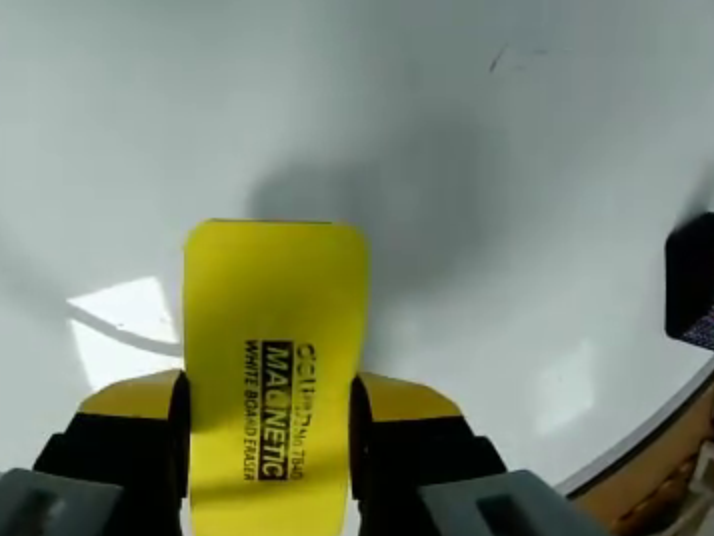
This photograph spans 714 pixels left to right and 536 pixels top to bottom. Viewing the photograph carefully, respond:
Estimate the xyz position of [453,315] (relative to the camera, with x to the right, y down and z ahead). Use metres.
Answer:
(0.045, 0.022, 0.192)

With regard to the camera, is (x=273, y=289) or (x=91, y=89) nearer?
(x=273, y=289)

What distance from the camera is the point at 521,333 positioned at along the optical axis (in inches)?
7.97

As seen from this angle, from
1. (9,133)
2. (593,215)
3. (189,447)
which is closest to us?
(189,447)

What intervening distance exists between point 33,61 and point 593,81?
0.956ft

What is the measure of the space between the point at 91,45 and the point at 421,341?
200 mm

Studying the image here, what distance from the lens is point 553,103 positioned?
190 mm

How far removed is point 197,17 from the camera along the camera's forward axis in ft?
0.483

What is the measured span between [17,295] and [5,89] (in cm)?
9.9

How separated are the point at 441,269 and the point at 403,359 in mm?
43

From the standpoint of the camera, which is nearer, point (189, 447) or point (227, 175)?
point (189, 447)

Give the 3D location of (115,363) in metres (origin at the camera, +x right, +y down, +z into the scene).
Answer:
(-0.104, 0.046, 0.162)

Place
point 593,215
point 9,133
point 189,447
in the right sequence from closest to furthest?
point 189,447
point 9,133
point 593,215

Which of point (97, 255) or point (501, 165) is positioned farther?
point (501, 165)

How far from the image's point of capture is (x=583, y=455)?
0.233 m

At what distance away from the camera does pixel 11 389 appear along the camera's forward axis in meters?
0.152

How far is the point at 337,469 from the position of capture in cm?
10.6

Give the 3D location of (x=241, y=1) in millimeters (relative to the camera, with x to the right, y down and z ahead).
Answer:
(-47, -115, 150)

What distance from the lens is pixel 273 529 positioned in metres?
0.104

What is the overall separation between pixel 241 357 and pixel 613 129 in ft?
0.741

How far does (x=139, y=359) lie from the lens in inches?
6.45

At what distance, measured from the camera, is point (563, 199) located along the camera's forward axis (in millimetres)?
198

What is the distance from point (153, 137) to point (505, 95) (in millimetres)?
163
